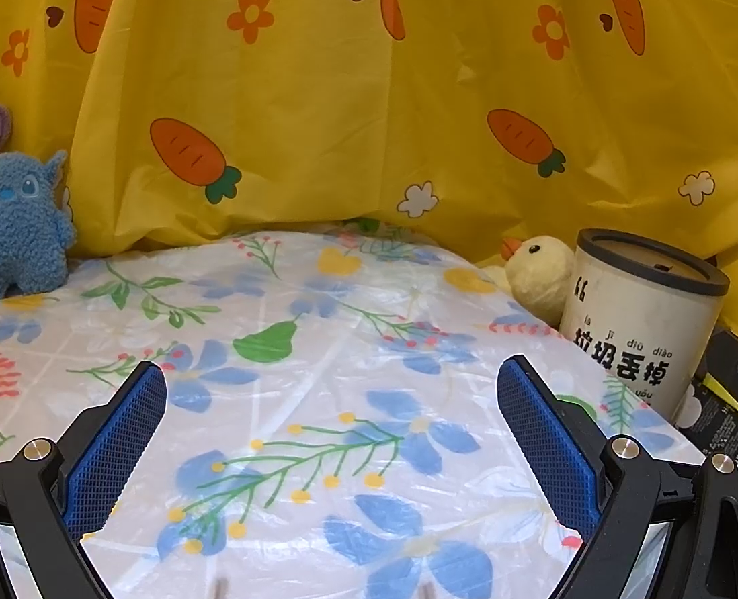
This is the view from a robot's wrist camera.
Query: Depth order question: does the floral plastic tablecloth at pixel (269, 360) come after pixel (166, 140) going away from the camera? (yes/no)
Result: no
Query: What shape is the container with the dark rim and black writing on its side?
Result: Roughly cylindrical
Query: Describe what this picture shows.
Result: A robot gripper with two blue-padded fingers is held over a flower-patterned surface, with soft toys, a container and a yellow patterned curtain behind it.
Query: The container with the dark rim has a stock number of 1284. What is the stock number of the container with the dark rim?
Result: 1284
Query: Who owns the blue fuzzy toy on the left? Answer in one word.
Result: Unknown
